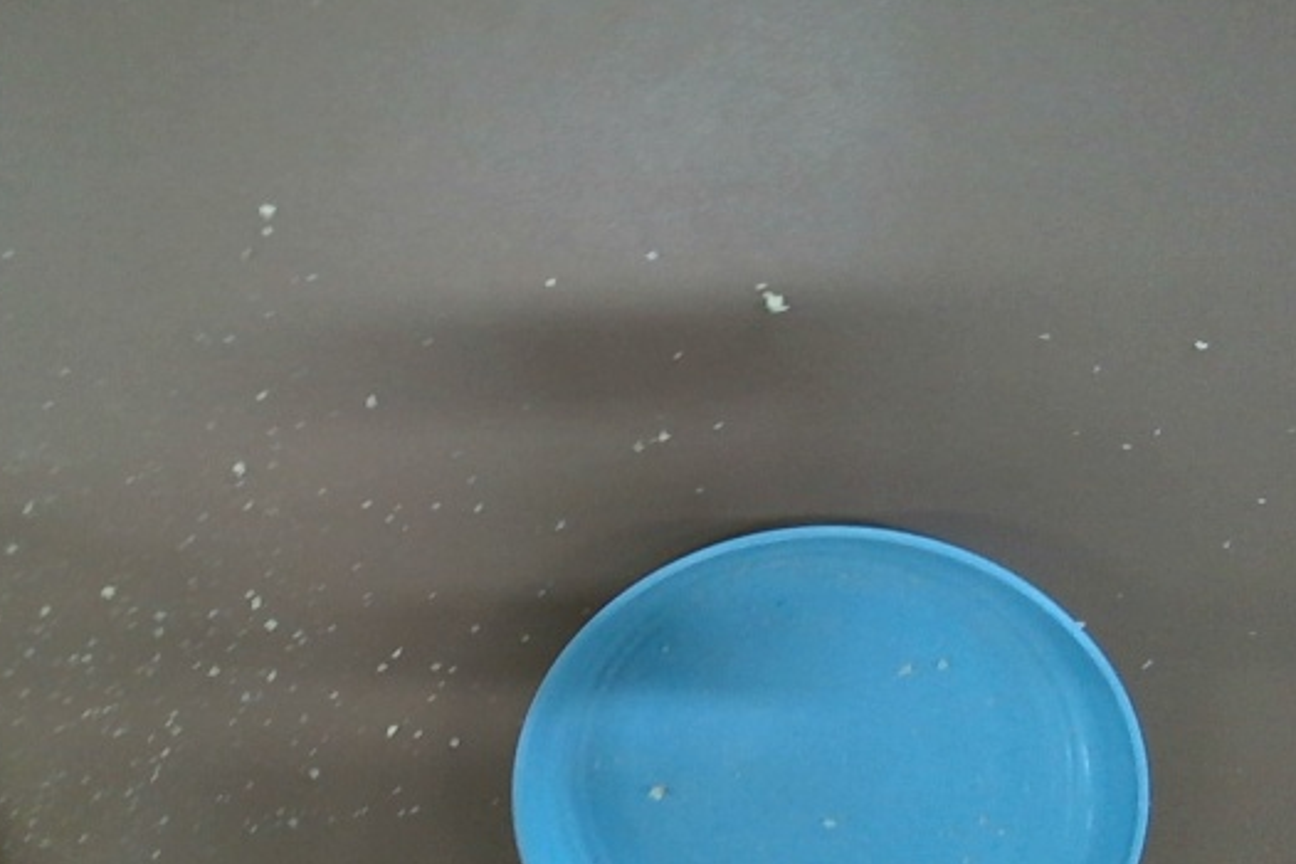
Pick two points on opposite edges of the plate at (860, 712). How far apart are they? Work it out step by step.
True size ≈ 19.7 cm
Edges: (519, 844), (1135, 726)
Size in the image = √((1135 - 519)² + (844 - 726)²) = 627 px
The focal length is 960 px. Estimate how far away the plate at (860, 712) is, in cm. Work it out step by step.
Depth = focal length × true size / size in the image = 960 × 19.7 / 627 = 30.2 cm
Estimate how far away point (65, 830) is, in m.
0.371
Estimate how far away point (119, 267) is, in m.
0.302
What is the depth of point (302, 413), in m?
0.310
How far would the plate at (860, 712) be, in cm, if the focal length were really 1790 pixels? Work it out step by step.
Depth = focal length × true size / size in the image = 1790 × 19.7 / 627 = 56.2 cm
